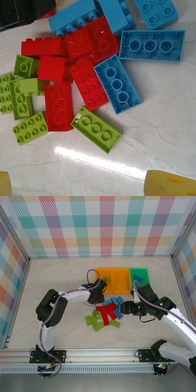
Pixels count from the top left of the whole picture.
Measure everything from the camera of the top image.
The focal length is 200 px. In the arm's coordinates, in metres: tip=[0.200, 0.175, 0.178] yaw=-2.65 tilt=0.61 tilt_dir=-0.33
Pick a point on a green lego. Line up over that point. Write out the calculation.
Green lego: pixel (96, 128)
Going straight down, the gripper lands at: (136, 130)
Gap right in the picture ≈ -0.050 m
Gap up in the picture ≈ 0.000 m
Picture right, in the arm's axes = (cos(yaw), sin(yaw)) = (cos(-2.65), sin(-2.65)) = (-0.882, -0.472)
Picture up, in the arm's axes = (-sin(yaw), cos(yaw)) = (0.472, -0.882)
Move = gap right × picture right + gap up × picture up = -0.050 × (-0.882, -0.472) + 0.000 × (0.472, -0.882) = (0.044, 0.024) m
Target = tip + move = (0.200, 0.175) + (0.044, 0.024) = (0.244, 0.199) m
Distance to move = √(0.044² + 0.024²) = 0.050 m
Lined up before the move (within 0.02 m)? 0.050 ≥ 0.02, so no
